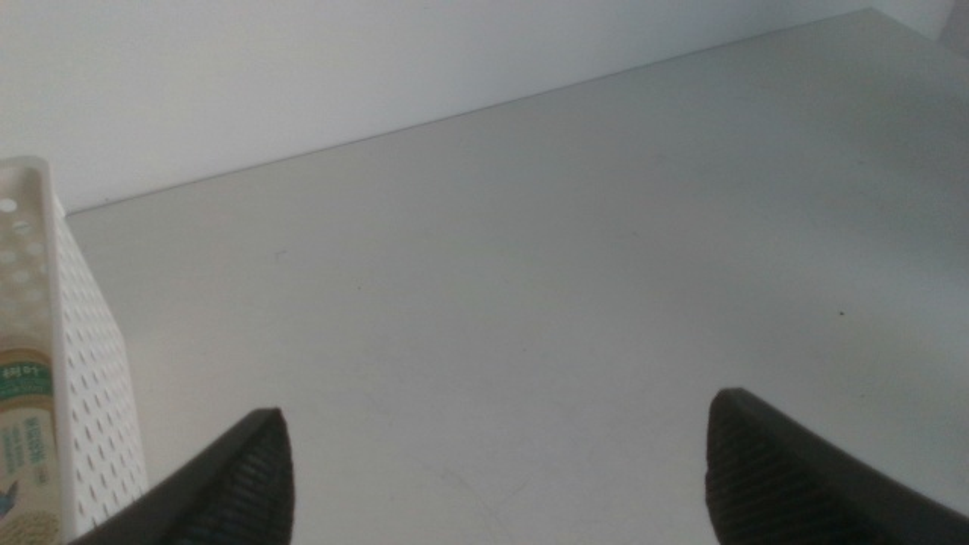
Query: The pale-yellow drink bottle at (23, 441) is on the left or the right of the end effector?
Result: left
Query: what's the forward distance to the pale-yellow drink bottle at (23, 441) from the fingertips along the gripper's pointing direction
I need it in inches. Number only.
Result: 7.7
